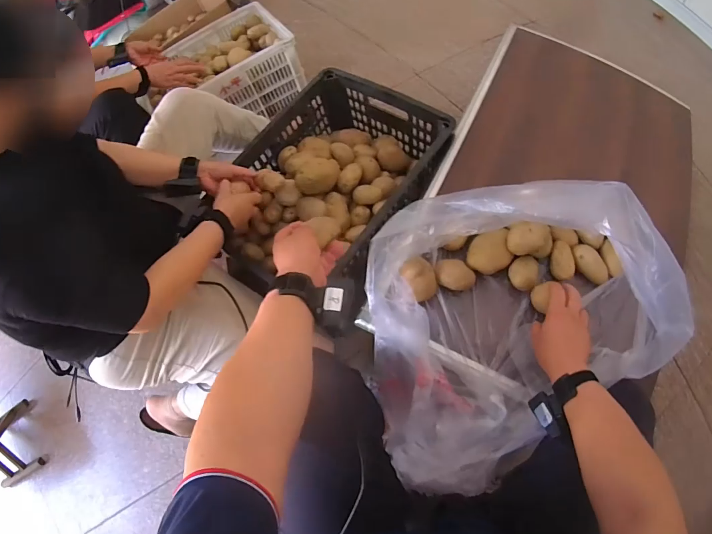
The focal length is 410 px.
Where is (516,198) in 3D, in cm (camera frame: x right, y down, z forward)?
(23.4, -10.4, 56.4)

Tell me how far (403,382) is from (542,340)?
21.8cm

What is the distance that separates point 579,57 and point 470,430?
104.2cm

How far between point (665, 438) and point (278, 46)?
157.2cm

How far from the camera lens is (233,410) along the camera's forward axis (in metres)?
0.334

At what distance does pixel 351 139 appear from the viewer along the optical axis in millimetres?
988

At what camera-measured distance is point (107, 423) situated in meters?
1.007

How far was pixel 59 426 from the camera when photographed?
1.036 m

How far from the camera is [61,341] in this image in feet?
1.702

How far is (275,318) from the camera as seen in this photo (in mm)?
439

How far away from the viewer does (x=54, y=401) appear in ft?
3.472

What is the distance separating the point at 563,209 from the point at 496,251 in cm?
17.0

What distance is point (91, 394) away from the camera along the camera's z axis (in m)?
1.075

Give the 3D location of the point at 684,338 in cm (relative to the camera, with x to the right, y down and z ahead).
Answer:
(49.6, 8.5, 46.2)

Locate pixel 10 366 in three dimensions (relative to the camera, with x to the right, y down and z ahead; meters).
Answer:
(-1.351, 0.336, 1.145)

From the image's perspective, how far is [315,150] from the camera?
0.939 meters

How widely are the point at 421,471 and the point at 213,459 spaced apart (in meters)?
0.353

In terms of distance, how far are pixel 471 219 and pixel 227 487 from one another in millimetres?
515
